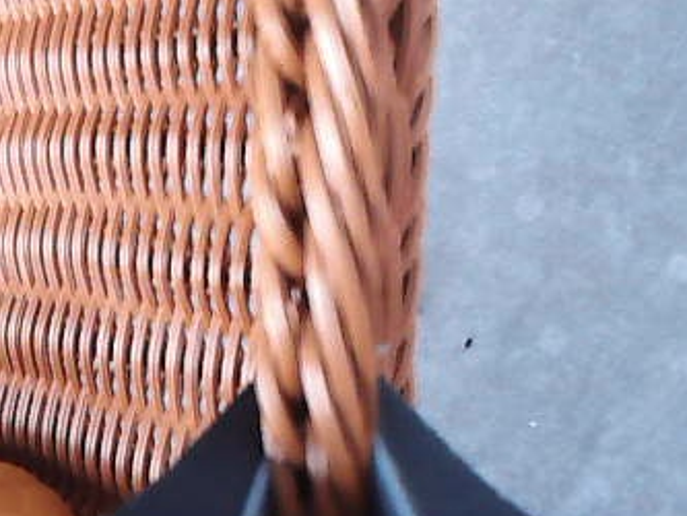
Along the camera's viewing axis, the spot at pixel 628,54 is three hundred seventy-seven millimetres out.
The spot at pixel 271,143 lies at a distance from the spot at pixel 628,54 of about three hundred millimetres.
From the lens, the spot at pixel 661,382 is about three hundred forty-four millimetres away.
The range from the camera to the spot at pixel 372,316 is one hundred sixteen millimetres.
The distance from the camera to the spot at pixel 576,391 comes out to three hundred fifty-four millimetres.
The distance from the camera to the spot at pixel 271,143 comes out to one hundred twelve millimetres.
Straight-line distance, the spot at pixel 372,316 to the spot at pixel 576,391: two hundred fifty-five millimetres.
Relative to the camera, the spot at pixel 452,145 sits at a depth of three hundred ninety-six millimetres.
